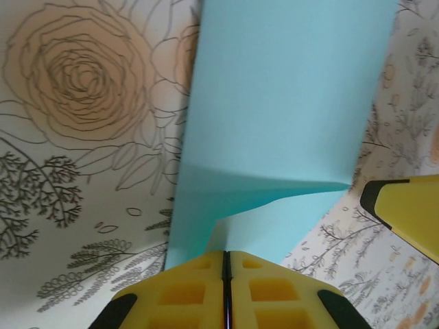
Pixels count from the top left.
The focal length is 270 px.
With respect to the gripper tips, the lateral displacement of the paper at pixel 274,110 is 0.021 m to the right.
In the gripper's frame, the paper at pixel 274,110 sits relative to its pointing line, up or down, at 0.043 m up.
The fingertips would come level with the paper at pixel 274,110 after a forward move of 0.046 m.
